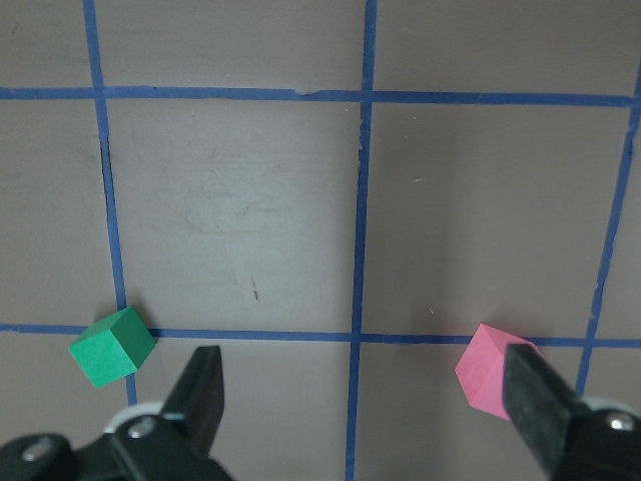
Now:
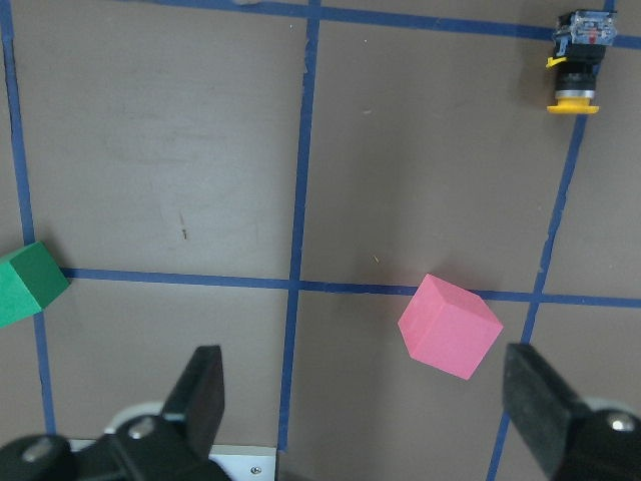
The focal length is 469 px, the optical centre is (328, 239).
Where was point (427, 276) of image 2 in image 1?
[480, 325]
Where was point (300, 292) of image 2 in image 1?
[362, 343]
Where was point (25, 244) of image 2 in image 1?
[118, 309]
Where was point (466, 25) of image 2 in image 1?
[507, 98]
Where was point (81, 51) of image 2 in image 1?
[166, 143]
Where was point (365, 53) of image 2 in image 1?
[414, 129]
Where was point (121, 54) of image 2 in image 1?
[200, 144]
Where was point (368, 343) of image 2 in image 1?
[426, 389]
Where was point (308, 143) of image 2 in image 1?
[365, 210]
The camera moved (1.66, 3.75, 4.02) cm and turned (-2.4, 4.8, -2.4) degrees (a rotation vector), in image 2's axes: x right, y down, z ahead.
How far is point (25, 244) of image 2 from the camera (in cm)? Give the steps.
Same point in image 1: (118, 309)
Lens distortion: small
Without the rotation = (118, 309) rotated by (2.4, -4.8, 2.4) degrees = (68, 282)
Disparity in x = 68 - 25 = 43 px
Pixels from centre = 68 - 328 = -260 px
Depth = (focal length * move right - pixels from centre * move ahead) / disparity = (469 * 1.66 - (-260) * 4.02) / 43 = (778.54 - (-1045.2)) / 43 = 1823.74 / 43 = 42.4 cm
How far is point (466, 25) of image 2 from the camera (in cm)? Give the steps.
Same point in image 1: (507, 98)
Lens distortion: small
Without the rotation = (507, 98) rotated by (2.4, -4.8, 2.4) degrees = (471, 87)
Disparity in y = 87 - 25 = 62 px
Pixels from centre = 87 - 239 = -152 px
Depth = (focal length * move down - pixels from centre * move ahead) / disparity = (469 * 3.75 - (-152) * 4.02) / 62 = (1758.75 - (-611.04)) / 62 = 2369.79 / 62 = 38.2 cm
